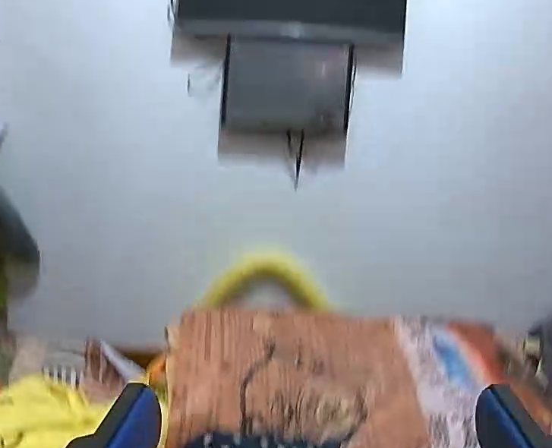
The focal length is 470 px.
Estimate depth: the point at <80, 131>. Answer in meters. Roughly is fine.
1.5
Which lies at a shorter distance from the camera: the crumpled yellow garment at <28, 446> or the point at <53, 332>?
crumpled yellow garment at <28, 446>
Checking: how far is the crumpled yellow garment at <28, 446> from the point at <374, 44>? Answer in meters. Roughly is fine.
1.4
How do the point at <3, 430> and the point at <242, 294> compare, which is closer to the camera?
point at <3, 430>
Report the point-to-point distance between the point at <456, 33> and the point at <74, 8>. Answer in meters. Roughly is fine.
1.3
